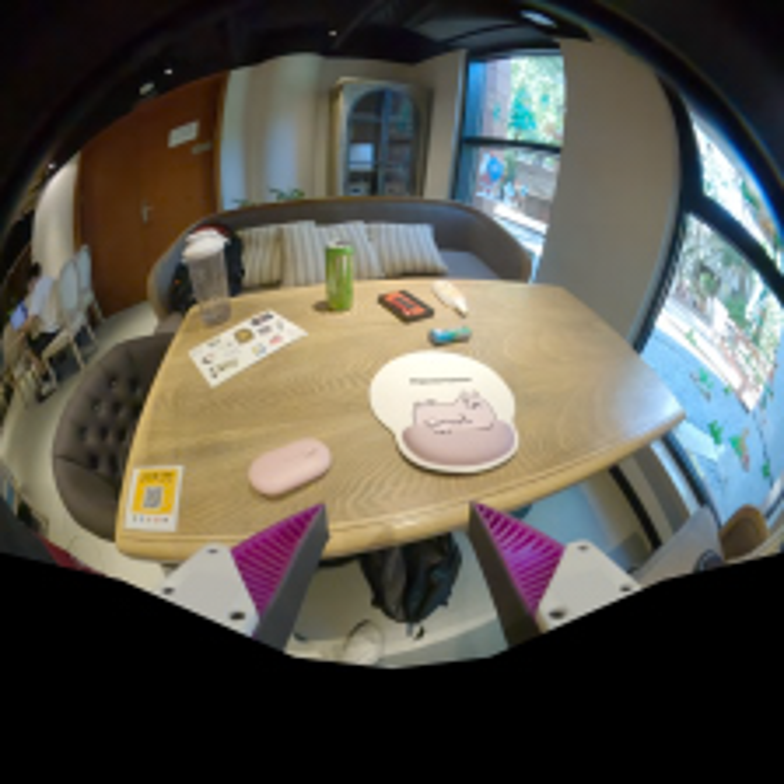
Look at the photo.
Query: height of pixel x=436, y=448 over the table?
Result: Approx. 1.6 centimeters.
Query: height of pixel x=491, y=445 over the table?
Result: Approx. 1.9 centimeters.
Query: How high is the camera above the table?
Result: Approx. 32.4 centimeters.
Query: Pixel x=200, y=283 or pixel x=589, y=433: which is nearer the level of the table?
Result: Pixel x=589, y=433.
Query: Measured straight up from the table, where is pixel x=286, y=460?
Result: Approx. 1.6 centimeters.
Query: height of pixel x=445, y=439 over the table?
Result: Approx. 1.9 centimeters.
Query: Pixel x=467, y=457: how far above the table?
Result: Approx. 1.6 centimeters.
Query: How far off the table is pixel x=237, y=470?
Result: Approx. 0.0 centimeters.
